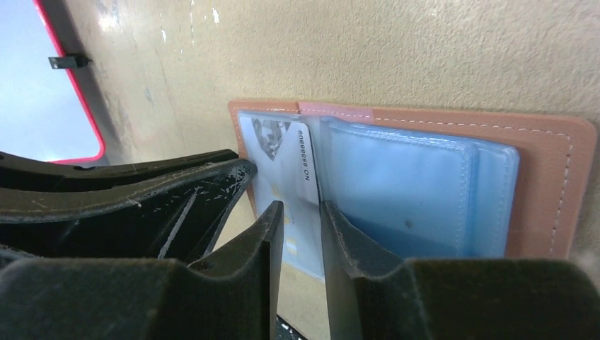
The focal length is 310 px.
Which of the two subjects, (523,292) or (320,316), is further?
(320,316)

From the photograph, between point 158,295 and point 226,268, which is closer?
point 158,295

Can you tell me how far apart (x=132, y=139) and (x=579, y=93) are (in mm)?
415

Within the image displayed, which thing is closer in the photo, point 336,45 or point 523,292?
point 523,292

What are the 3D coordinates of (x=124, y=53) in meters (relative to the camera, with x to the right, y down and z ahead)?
(-0.164, -0.110, 0.275)

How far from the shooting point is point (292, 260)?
194mm

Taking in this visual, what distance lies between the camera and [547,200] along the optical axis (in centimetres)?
8.4

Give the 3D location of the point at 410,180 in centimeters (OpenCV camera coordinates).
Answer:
(3.7, 0.2, 10.9)

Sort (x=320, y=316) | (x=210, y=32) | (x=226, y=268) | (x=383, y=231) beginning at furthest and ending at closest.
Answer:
(x=320, y=316) → (x=210, y=32) → (x=383, y=231) → (x=226, y=268)

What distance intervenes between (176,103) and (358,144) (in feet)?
0.567

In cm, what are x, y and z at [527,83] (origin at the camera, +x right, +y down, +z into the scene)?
(5.6, -2.3, 7.7)

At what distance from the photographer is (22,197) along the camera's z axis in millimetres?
111

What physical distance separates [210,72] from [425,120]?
0.442ft

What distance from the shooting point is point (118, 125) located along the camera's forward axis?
1.313 feet

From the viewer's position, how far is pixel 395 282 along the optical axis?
0.132 ft

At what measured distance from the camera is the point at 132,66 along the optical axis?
0.275m

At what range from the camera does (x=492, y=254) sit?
0.320 ft

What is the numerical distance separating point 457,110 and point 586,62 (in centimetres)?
3.0

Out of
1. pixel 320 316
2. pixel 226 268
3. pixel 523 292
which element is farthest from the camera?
pixel 320 316

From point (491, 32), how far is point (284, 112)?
9.2 cm

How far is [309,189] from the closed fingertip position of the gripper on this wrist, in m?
0.010

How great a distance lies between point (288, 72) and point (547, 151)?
0.100m

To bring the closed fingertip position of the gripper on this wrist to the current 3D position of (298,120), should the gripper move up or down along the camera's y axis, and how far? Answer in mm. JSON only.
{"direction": "up", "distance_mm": 40}

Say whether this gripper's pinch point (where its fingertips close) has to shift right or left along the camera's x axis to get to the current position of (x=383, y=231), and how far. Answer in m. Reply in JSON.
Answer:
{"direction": "right", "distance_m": 0.034}

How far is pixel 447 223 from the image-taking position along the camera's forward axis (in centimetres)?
10.4

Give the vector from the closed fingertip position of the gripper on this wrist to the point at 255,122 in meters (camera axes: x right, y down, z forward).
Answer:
(-0.026, -0.043, 0.016)

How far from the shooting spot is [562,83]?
0.072m
